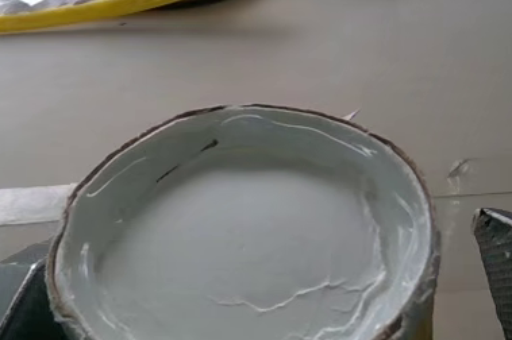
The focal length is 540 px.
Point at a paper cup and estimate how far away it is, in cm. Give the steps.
Position in the image: (245, 258)
Opposite edges: (60, 320), (430, 320)
Size in pixels = 430 - 60 = 370 px
Physical size ≈ 4.6 cm
Distance = focal length × physical size / size in pixels = 540 × 4.6 / 370 = 6.7 cm
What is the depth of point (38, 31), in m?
0.33
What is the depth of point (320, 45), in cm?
27.8
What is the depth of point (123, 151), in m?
0.08
